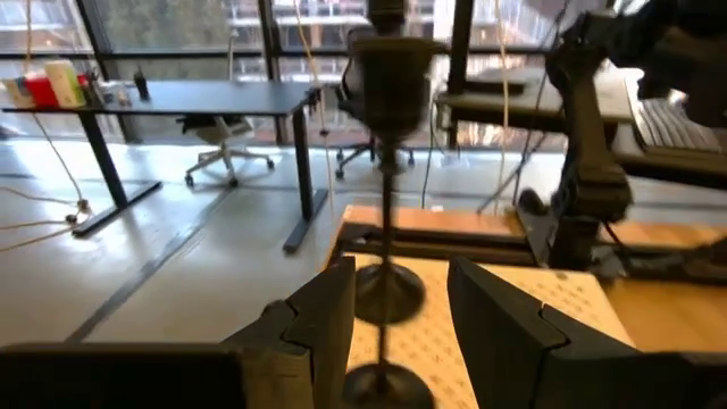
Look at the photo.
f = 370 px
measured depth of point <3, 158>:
3.27m
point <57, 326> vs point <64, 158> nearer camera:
point <57, 326>
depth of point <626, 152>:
0.82m
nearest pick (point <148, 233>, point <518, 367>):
point <518, 367>
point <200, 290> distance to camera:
1.77m
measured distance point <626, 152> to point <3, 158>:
4.57m
